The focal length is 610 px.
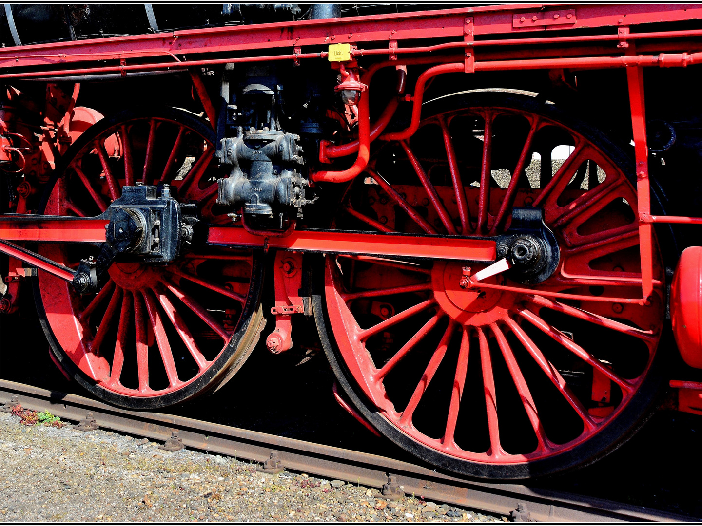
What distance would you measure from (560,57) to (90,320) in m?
4.09

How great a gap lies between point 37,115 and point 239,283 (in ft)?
6.92

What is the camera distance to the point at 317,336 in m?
4.22

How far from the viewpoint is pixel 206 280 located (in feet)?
13.5

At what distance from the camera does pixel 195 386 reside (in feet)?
12.8

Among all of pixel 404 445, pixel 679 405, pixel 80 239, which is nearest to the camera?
pixel 679 405

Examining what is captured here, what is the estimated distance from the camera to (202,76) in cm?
361

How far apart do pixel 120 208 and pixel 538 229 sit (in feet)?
7.93

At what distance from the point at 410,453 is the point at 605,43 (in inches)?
90.9

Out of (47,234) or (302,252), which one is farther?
(47,234)

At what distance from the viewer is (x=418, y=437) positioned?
11.0ft

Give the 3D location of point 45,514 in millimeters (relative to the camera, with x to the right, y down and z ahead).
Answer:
(-1565, 1288, 3126)

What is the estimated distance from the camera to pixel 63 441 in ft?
13.1

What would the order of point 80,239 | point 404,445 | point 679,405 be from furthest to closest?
point 80,239, point 404,445, point 679,405

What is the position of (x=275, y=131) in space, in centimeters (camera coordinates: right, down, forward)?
(-40, -70, 322)

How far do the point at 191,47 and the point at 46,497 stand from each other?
256 cm

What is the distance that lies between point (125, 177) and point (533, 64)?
2934mm

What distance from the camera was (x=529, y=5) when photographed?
2.63m

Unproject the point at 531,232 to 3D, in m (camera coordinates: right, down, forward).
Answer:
(0.89, -0.15, 3.02)

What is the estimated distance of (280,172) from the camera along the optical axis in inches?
126

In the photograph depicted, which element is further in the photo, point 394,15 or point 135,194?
point 135,194

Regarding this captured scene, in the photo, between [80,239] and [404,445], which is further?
[80,239]

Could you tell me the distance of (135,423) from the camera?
4146 millimetres
